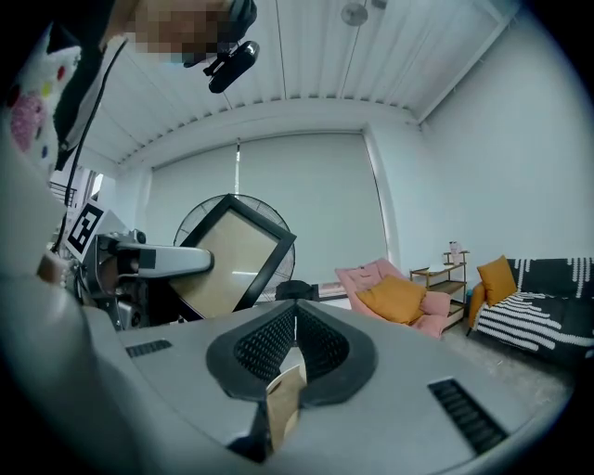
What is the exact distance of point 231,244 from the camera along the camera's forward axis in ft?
0.512

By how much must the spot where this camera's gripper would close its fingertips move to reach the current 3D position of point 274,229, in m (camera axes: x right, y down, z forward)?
(-0.022, -0.058, 0.065)

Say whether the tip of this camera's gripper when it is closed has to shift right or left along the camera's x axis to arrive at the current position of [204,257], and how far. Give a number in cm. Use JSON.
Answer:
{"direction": "left", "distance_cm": 9.1}

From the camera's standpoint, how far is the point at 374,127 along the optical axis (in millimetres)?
1463

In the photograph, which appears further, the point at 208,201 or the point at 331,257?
the point at 331,257

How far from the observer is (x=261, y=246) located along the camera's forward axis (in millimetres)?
163

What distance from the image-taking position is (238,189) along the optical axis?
64.03 inches

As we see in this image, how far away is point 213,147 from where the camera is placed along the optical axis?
1.716 metres

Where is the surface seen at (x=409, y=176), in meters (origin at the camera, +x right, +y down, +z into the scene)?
(1.372, -0.694, 1.377)

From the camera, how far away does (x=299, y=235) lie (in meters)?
1.547

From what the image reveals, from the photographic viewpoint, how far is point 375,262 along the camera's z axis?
4.081 feet

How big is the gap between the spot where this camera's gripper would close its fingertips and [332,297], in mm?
1672

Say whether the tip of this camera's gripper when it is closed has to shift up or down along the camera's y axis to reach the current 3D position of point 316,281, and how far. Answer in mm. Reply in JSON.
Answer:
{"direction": "down", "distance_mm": 482}

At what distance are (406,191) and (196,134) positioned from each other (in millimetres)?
2826

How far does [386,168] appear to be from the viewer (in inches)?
54.97

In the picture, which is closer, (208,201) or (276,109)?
(208,201)

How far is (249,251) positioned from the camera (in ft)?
0.520

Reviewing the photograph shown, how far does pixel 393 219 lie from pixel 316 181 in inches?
38.53

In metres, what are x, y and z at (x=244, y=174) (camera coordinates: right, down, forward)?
(-0.672, -0.745, 1.645)

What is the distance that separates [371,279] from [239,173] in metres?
1.892

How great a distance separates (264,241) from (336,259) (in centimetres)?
145.4

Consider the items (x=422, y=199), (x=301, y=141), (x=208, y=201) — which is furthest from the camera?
(x=301, y=141)

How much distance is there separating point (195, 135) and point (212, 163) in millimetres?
494

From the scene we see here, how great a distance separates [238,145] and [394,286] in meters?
2.393

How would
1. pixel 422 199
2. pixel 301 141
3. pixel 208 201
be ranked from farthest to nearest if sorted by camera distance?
pixel 301 141 → pixel 422 199 → pixel 208 201

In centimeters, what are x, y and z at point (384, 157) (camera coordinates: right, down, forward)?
(105.3, -92.2, 141.3)

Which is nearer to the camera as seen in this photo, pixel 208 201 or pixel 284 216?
pixel 208 201
